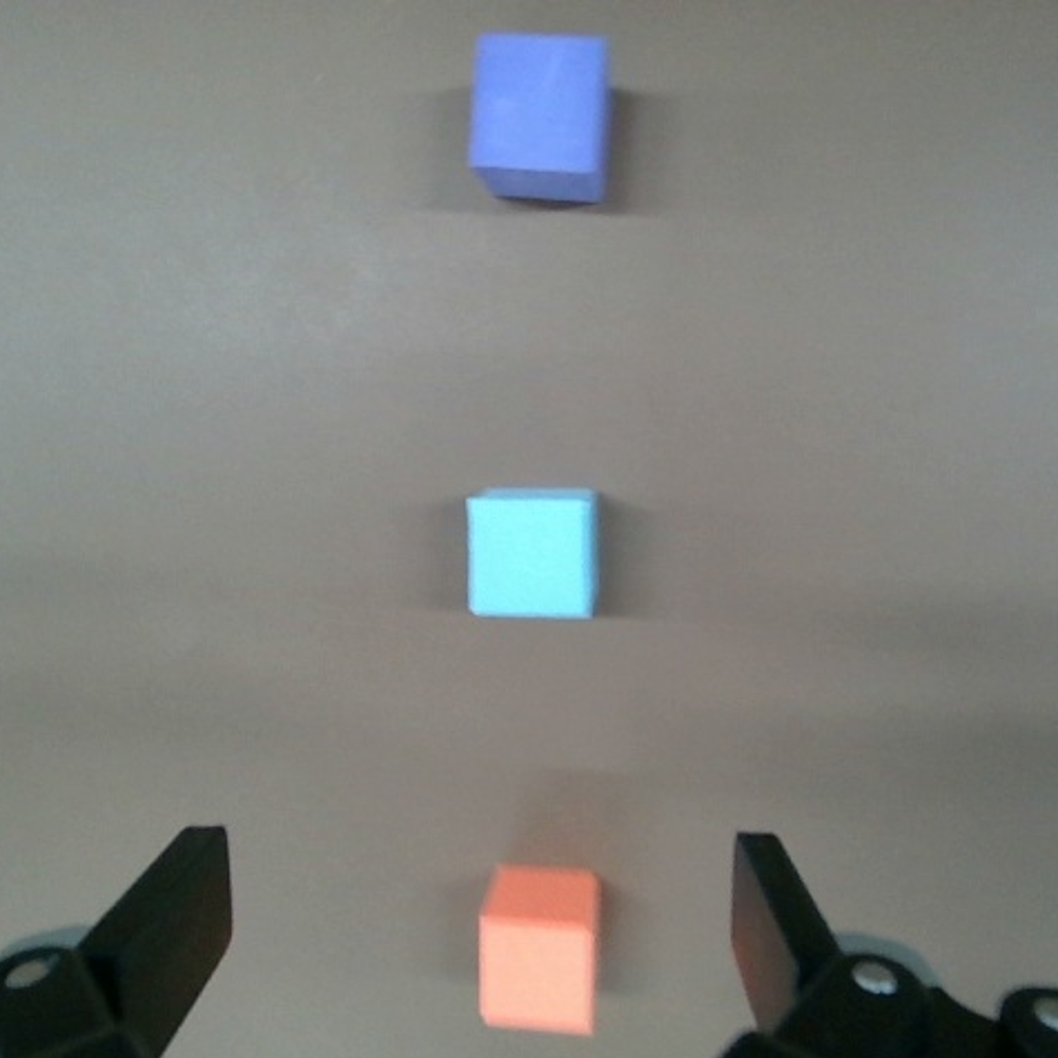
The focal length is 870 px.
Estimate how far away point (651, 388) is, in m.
0.476
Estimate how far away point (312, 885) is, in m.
0.546
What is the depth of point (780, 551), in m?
0.482
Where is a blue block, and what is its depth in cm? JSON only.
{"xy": [531, 555], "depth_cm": 43.5}
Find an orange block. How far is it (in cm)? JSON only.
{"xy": [542, 947], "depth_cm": 47.4}
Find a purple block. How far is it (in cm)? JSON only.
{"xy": [542, 116], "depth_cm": 40.5}
